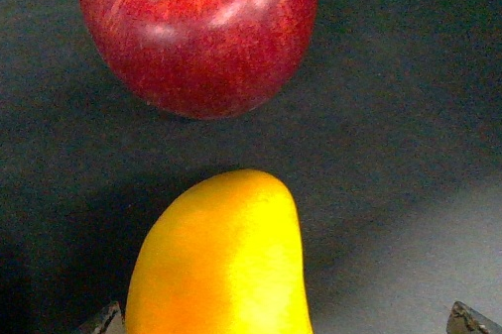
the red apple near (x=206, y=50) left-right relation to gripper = Left
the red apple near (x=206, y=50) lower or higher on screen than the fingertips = Higher
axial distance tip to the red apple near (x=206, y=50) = 0.057 meters
